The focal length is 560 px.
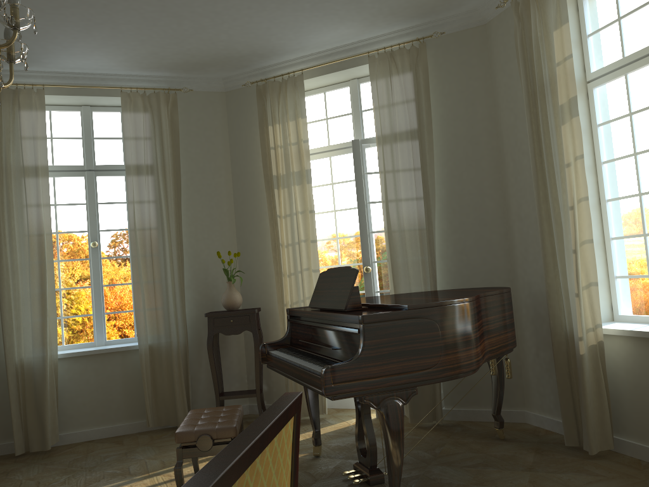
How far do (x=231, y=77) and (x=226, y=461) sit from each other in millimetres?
5585

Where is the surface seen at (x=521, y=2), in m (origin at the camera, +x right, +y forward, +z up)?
(1.50, 4.29, 1.83)

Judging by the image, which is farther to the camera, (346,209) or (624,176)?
(346,209)

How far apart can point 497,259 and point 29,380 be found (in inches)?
172

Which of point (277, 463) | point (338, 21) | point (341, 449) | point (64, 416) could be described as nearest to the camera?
point (277, 463)

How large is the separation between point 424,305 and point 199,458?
8.28 ft

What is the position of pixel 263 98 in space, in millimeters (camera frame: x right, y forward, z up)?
(-623, 5783, 1490)

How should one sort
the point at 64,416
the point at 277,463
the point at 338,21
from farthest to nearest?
the point at 64,416
the point at 338,21
the point at 277,463

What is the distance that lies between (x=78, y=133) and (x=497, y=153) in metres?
4.25

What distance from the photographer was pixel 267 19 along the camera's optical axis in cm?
480

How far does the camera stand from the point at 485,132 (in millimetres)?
4979

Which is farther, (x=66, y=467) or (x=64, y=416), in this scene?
(x=64, y=416)

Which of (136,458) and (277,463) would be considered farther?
(136,458)

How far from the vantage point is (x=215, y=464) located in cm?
93

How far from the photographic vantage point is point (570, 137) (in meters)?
3.86

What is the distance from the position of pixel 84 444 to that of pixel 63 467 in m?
0.65

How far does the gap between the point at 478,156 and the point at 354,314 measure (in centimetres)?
244

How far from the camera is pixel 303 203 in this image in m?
5.56

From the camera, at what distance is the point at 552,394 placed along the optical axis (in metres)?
4.48

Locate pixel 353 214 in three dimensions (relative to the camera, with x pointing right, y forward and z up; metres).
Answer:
(0.31, 5.84, 0.30)

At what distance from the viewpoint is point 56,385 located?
17.2ft

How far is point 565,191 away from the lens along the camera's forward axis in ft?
12.9

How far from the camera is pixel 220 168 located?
609 centimetres
